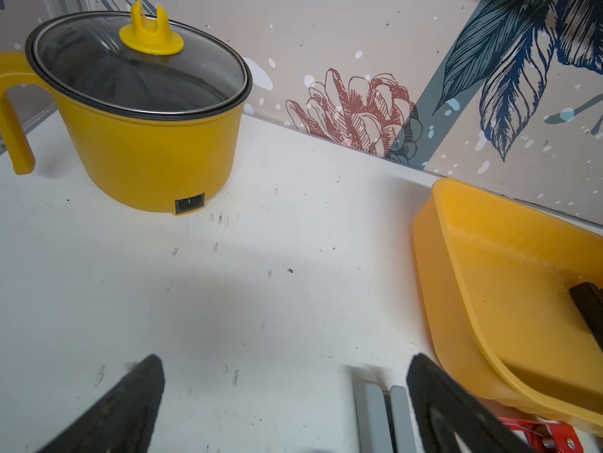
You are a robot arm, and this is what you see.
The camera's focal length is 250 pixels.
Operator: Which is the more distant of the spot at pixel (256, 434) and the spot at pixel (288, 309)?
Robot: spot at pixel (288, 309)
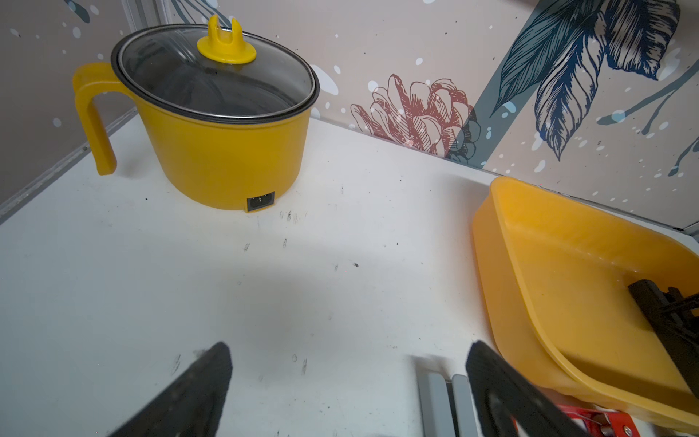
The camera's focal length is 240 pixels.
Operator: Which is the more distant of the spot at pixel (77, 42) and the spot at pixel (87, 288)?
Robot: spot at pixel (77, 42)
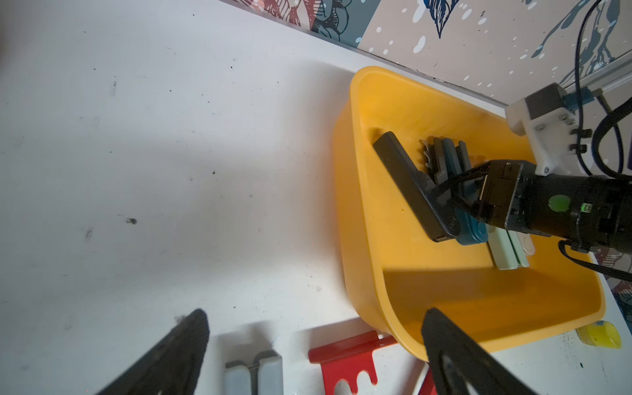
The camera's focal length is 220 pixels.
Operator: Which is the more distant of the spot at pixel (125, 43) and the spot at pixel (468, 381)?
Robot: spot at pixel (125, 43)
